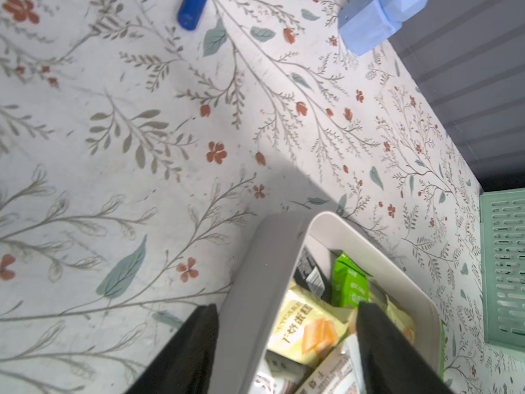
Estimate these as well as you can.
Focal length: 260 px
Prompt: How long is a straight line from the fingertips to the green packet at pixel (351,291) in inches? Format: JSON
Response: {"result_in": 5.9}

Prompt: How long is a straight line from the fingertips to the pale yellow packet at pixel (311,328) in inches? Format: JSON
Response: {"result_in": 3.9}

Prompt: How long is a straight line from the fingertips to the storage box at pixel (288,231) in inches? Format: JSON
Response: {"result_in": 3.1}

